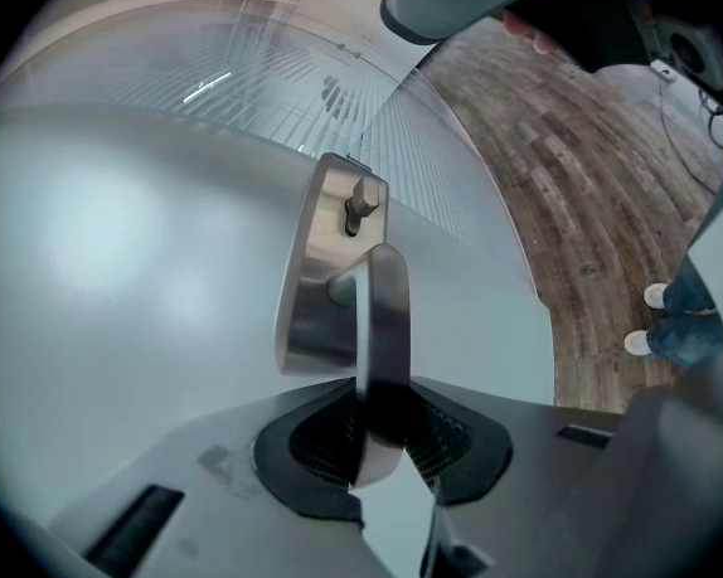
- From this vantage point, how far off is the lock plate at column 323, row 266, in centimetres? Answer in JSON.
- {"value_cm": 12.2}
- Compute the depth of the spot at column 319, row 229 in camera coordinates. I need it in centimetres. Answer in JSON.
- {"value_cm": 12.5}
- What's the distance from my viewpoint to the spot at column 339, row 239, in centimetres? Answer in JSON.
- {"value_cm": 12.7}
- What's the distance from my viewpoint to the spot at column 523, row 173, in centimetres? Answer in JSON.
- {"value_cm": 84.5}
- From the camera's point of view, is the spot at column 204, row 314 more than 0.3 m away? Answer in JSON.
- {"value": false}
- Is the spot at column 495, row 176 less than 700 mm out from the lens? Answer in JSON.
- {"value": false}
